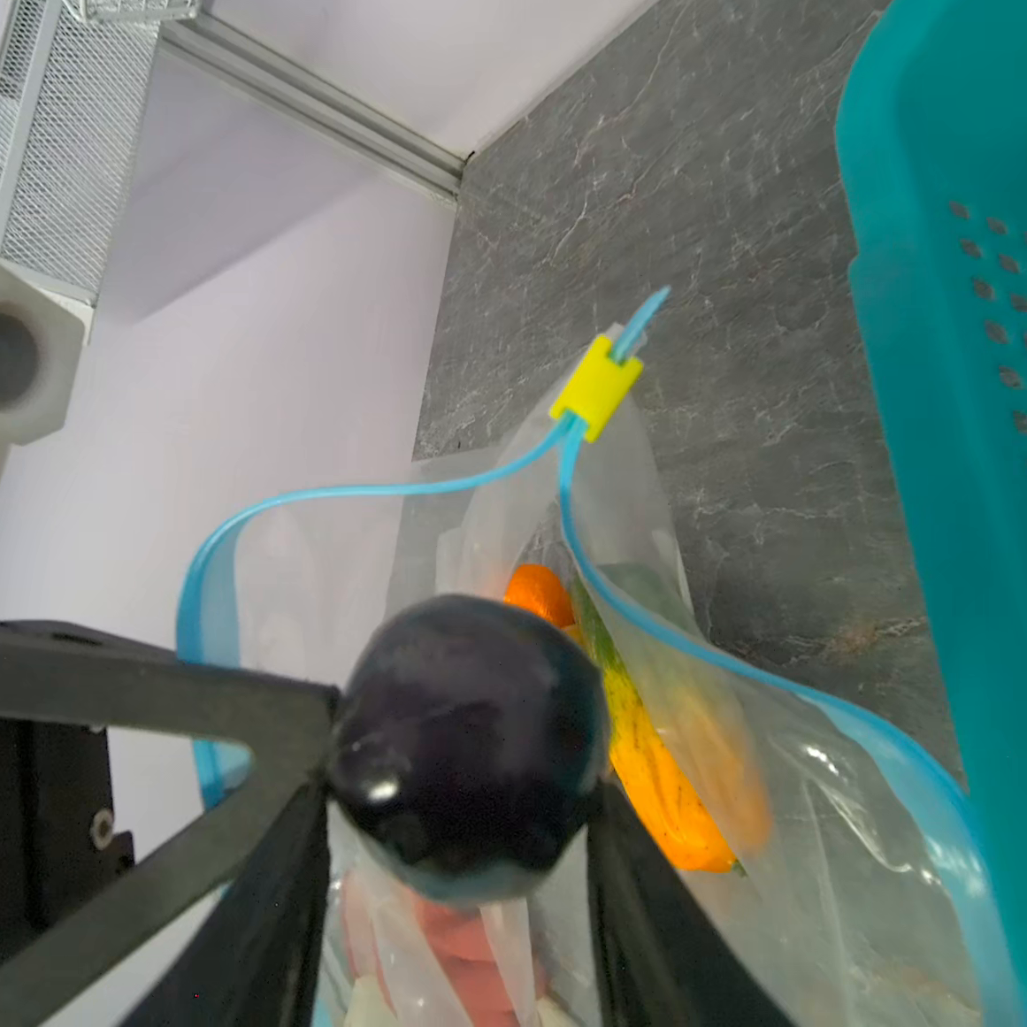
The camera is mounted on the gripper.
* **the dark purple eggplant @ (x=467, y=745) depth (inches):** 3.0
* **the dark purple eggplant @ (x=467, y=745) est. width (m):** 0.037
